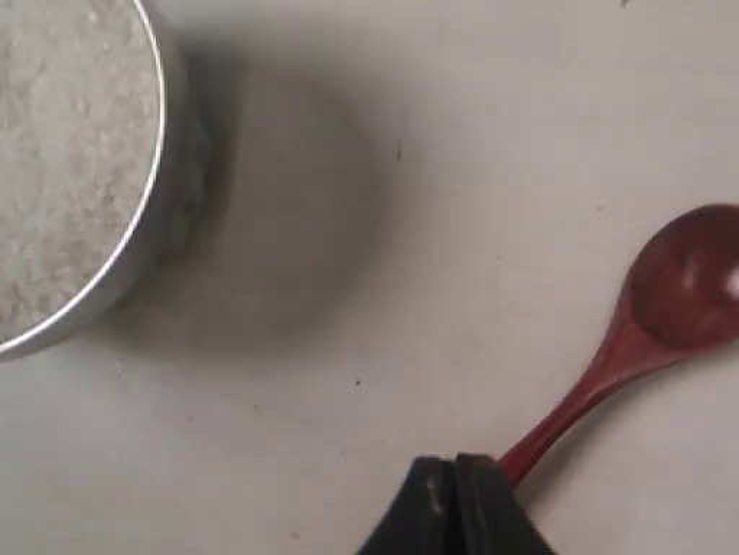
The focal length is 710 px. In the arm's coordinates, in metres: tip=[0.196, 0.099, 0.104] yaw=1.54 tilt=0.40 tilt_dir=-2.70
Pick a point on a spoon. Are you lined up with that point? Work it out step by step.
Spoon: pixel (707, 275)
Spot straight below the gripper: (518, 415)
Error right in the image ≈ 0.058 m
Error up in the image ≈ 0.047 m
Image right, in the arm's axes = (cos(yaw), sin(yaw)) = (cos(1.54), sin(1.54)) = (0.031, 1.000)
Image up, in the arm's axes = (-sin(yaw), cos(yaw)) = (-1.000, 0.031)
Move = error right * image right + error up * image up = 0.058 * (0.031, 1.000) + 0.047 * (-1.000, 0.031) = (-0.045, 0.059) m
Goal = tip + move = (0.196, 0.099) + (-0.045, 0.059) = (0.151, 0.158) m
Distance to move = sqrt((-0.045)^2 + 0.059^2) = 0.074 m
Lined up (within 0.02 m)? 0.074 >= 0.02, so no
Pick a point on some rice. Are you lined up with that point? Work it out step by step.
Rice: pixel (78, 75)
Spot straight below the gripper: (518, 415)
Error right in the image ≈ -0.126 m
Error up in the image ≈ 0.101 m
Image right, in the arm's axes = (cos(yaw), sin(yaw)) = (cos(1.54), sin(1.54)) = (0.031, 1.000)
Image up, in the arm's axes = (-sin(yaw), cos(yaw)) = (-1.000, 0.031)
Move = error right * image right + error up * image up = -0.126 * (0.031, 1.000) + 0.101 * (-1.000, 0.031) = (-0.105, -0.123) m
Goal = tip + move = (0.196, 0.099) + (-0.105, -0.123) = (0.091, -0.024) m
Distance to move = sqrt((-0.105)^2 + (-0.123)^2) = 0.162 m
Lined up (within 0.02 m)? 0.162 >= 0.02, so no
